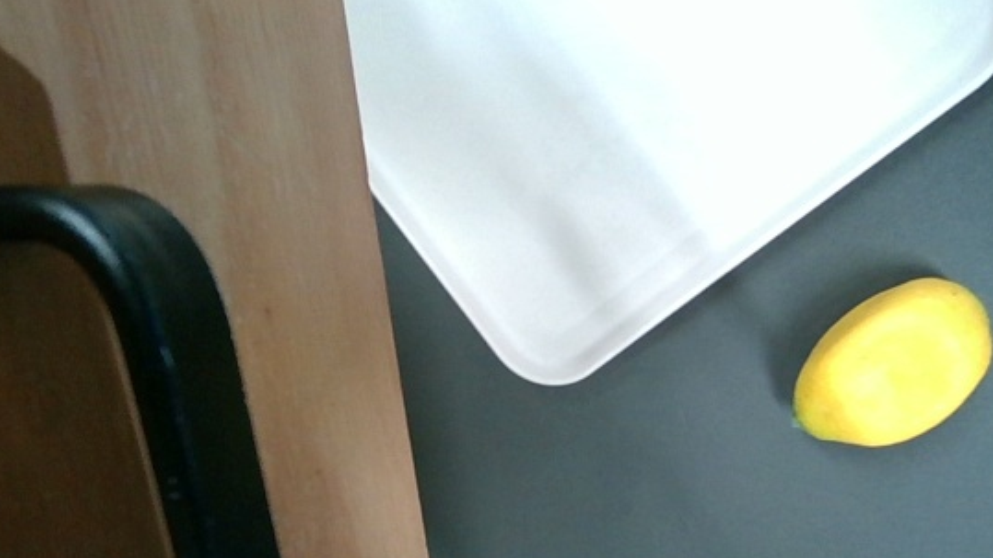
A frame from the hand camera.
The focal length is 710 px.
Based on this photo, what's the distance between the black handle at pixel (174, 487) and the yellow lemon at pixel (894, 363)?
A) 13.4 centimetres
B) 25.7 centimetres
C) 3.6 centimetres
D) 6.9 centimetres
B)
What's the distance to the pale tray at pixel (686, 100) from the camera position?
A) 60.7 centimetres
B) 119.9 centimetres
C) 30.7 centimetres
C)
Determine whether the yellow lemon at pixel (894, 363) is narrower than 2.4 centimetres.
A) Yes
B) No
B)
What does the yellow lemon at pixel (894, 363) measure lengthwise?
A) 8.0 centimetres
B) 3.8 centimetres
A)
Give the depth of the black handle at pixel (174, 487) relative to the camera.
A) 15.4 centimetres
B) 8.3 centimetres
B)
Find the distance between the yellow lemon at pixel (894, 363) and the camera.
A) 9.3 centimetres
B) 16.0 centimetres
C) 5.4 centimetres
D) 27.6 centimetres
D)
